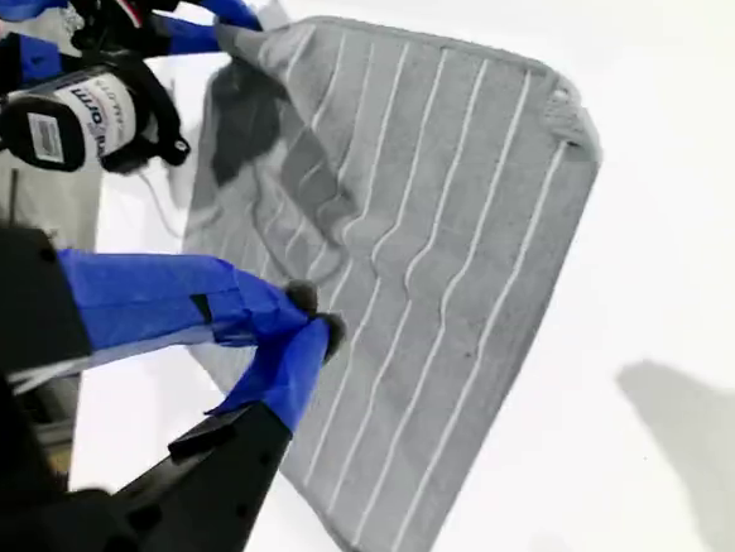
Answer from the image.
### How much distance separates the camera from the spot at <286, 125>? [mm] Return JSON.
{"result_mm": 343}

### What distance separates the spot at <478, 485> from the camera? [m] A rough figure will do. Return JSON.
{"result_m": 0.28}

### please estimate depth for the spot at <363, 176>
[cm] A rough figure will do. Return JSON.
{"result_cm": 30}

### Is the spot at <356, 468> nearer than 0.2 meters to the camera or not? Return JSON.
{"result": false}

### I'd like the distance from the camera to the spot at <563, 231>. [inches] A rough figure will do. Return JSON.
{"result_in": 10}

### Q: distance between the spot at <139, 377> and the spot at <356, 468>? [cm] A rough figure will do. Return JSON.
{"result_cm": 31}

